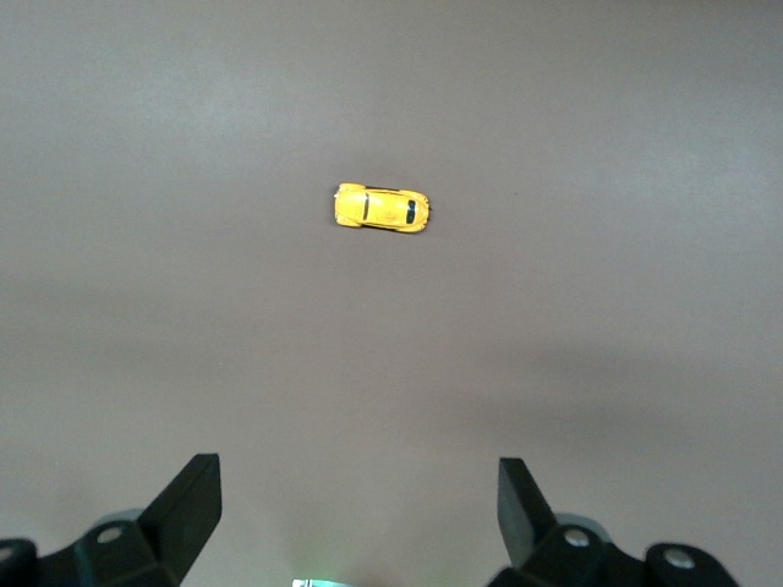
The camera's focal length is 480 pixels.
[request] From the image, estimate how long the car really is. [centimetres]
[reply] It comes to about 10.7 centimeters.
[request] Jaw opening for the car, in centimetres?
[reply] Best guess: 4.3 centimeters.
